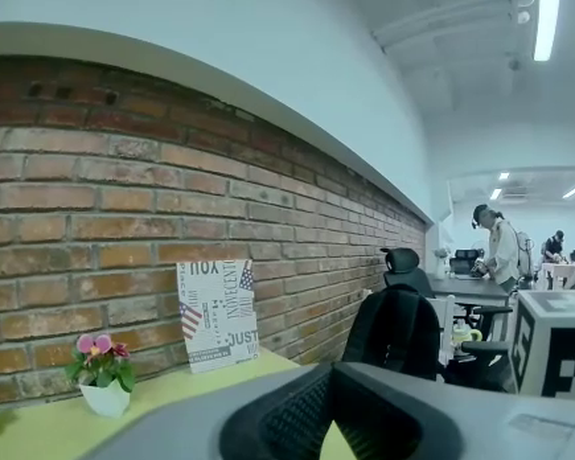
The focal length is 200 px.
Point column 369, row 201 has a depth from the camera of 114.1 cm.
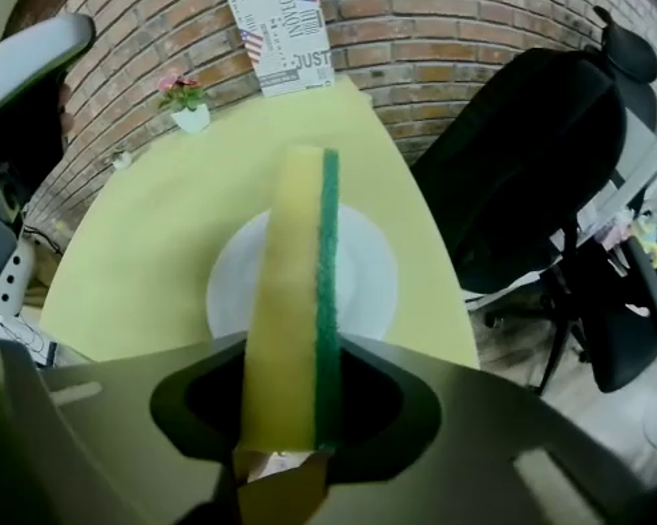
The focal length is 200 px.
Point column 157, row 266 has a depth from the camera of 19.5 cm.
